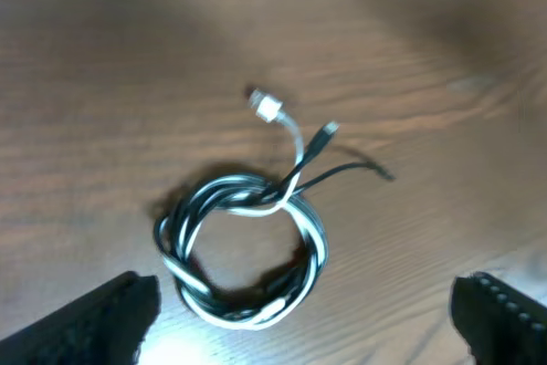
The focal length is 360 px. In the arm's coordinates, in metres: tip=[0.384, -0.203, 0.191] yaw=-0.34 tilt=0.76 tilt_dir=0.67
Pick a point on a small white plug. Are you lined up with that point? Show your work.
Small white plug: pixel (266, 104)
Where the gripper would land if lowered straight down: (189, 251)
Error right in the picture ≈ 0.055 m
Error up in the picture ≈ 0.119 m
Picture right, in the arm's axes = (cos(yaw), sin(yaw)) = (cos(-0.34), sin(-0.34)) = (0.943, -0.333)
Picture up, in the arm's axes = (-sin(yaw), cos(yaw)) = (0.333, 0.943)
Move = error right × picture right + error up × picture up = 0.055 × (0.943, -0.333) + 0.119 × (0.333, 0.943) = (0.091, 0.094) m
Goal = tip + move = (0.384, -0.203) + (0.091, 0.094) = (0.475, -0.109) m
Length of the move = √(0.091² + 0.094²) = 0.131 m
Lined up (within 0.02 m)? 0.131 ≥ 0.02, so no
